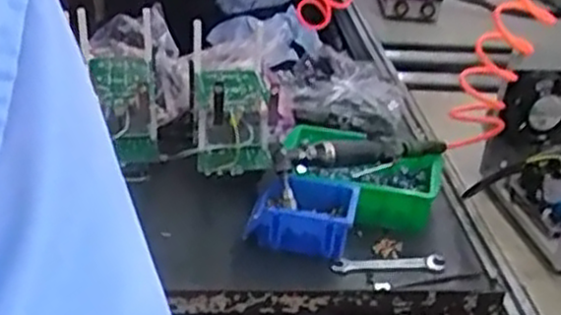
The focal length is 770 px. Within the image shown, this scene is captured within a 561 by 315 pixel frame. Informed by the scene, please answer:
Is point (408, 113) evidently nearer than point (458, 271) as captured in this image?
No

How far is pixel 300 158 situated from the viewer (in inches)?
44.21

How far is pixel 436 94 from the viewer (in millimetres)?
1610

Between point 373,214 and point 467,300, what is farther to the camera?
point 373,214

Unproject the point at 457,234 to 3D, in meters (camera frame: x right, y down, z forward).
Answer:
(0.266, 0.117, 1.140)

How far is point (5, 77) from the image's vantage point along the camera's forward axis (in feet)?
0.646

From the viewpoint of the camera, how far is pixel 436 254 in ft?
3.532

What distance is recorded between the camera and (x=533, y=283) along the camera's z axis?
1055 mm

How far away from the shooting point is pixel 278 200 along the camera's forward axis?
1.106 metres

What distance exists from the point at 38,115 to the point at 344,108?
3.834 ft

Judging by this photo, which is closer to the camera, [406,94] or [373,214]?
[373,214]

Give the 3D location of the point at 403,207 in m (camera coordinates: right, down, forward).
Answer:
(0.180, 0.073, 1.114)

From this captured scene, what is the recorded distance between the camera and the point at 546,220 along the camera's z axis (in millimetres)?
1154

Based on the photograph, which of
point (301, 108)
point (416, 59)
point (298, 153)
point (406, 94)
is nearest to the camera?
point (298, 153)

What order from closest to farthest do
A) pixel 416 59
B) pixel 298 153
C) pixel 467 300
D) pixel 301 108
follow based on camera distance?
pixel 467 300
pixel 298 153
pixel 301 108
pixel 416 59

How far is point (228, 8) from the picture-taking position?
6.899 ft

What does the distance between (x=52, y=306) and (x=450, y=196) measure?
3.585 ft

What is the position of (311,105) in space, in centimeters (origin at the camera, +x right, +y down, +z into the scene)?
(5.8, -9.4, 142.4)

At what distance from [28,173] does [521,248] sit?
3.354ft

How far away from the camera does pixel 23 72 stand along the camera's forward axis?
0.202 metres

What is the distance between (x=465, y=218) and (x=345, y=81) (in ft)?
1.312

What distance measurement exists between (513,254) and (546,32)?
1.381 ft

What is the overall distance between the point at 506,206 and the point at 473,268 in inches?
7.94
